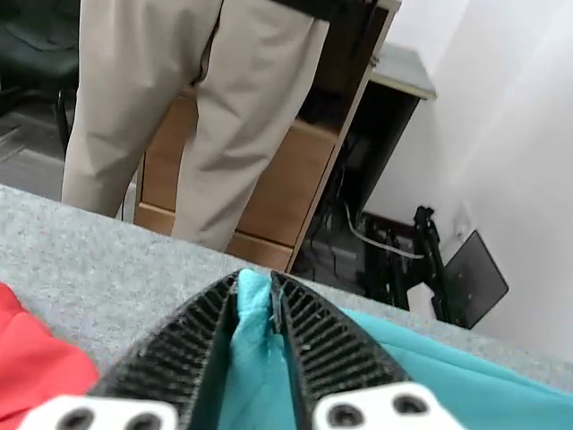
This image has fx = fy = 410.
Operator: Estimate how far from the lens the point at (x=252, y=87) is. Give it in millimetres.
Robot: 632
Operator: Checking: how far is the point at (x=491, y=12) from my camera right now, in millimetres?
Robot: 1035
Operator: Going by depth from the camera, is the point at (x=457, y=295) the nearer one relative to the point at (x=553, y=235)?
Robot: no
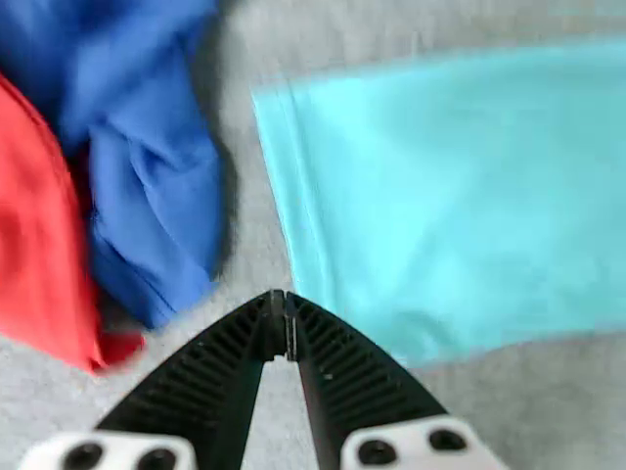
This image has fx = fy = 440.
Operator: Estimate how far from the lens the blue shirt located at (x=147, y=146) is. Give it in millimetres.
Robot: 179
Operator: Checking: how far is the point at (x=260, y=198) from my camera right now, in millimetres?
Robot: 218
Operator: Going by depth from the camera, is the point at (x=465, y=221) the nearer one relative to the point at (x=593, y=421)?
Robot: yes
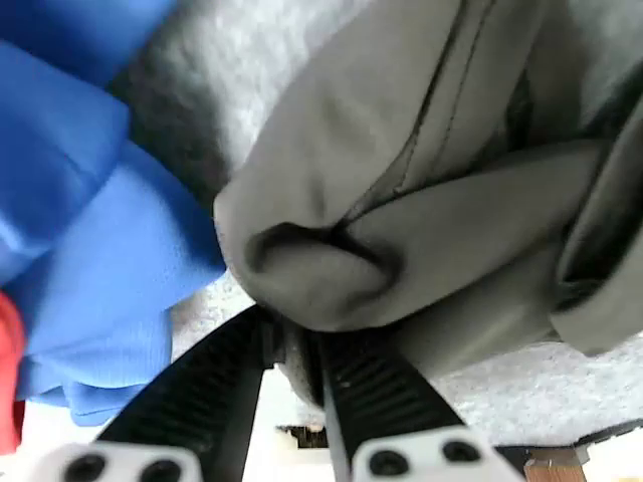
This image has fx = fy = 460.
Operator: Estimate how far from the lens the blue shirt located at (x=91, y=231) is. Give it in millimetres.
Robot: 101
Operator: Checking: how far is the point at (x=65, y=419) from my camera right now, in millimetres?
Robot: 254
